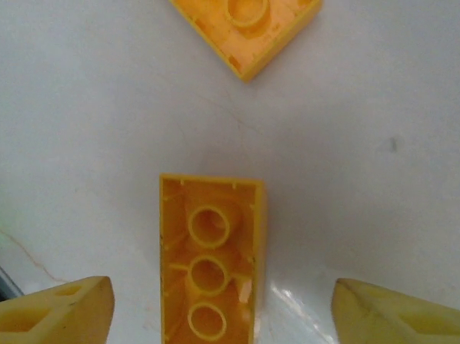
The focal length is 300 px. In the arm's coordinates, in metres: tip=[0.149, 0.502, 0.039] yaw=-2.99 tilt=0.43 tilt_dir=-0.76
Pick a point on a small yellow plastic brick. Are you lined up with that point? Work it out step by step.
Small yellow plastic brick: at (213, 216)
Where the gripper would land: (223, 292)
Gap right in the image ≈ -0.005 m
Gap up in the image ≈ 0.023 m
Image right, in the arm's axes = (cos(yaw), sin(yaw)) = (cos(-2.99), sin(-2.99)) = (-0.989, -0.151)
Image up, in the arm's axes = (-sin(yaw), cos(yaw)) = (0.151, -0.989)
Move = gap right · image right + gap up · image up = -0.005 · (-0.989, -0.151) + 0.023 · (0.151, -0.989) = (0.008, -0.022) m
New position = tip + move = (0.149, 0.502) + (0.008, -0.022) = (0.157, 0.480) m
Length of the move = √(0.008² + (-0.022)²) = 0.023 m
Lined up (within 0.02 m)? 0.023 ≥ 0.02, so no
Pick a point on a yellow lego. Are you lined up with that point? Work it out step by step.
Yellow lego: at (247, 31)
Where the gripper would land: (223, 292)
Gap right in the image ≈ 0.004 m
Gap up in the image ≈ 0.080 m
Image right, in the arm's axes = (cos(yaw), sin(yaw)) = (cos(-2.99), sin(-2.99)) = (-0.989, -0.151)
Image up, in the arm's axes = (-sin(yaw), cos(yaw)) = (0.151, -0.989)
Move = gap right · image right + gap up · image up = 0.004 · (-0.989, -0.151) + 0.080 · (0.151, -0.989) = (0.008, -0.080) m
New position = tip + move = (0.149, 0.502) + (0.008, -0.080) = (0.157, 0.422) m
Length of the move = √(0.008² + (-0.080)²) = 0.080 m
Lined up (within 0.02 m)? 0.080 ≥ 0.02, so no
